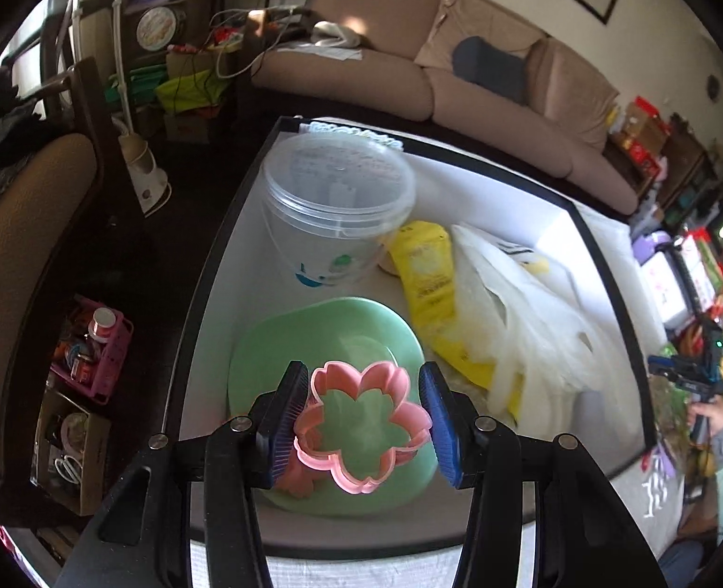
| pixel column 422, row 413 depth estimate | 0.104 m. |
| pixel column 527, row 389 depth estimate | 0.183 m. |
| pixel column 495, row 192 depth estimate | 0.259 m. |
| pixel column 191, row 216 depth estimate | 0.786 m. |
